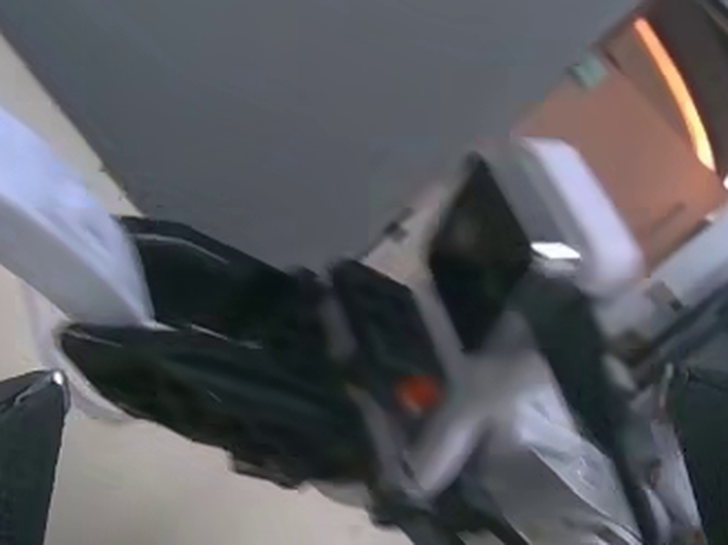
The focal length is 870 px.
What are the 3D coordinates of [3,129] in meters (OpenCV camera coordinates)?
(-0.068, -0.027, 0.159)

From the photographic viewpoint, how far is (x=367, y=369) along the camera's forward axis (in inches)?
8.53

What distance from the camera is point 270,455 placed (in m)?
0.210

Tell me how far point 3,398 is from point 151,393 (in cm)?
11.3

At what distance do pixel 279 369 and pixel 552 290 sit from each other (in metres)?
0.068

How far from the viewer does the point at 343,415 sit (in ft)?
0.698

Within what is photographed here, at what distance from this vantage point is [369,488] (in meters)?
0.215

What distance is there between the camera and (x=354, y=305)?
0.228m

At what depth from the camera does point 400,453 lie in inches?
8.35

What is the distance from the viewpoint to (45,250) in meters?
0.164

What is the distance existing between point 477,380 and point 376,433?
28 mm

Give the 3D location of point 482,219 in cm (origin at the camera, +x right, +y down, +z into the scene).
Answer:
(2.7, -1.2, 21.0)

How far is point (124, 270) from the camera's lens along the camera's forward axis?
18.6 cm

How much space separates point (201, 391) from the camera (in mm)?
194

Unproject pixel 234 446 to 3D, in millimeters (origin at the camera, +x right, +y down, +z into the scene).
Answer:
(-31, 42, 207)
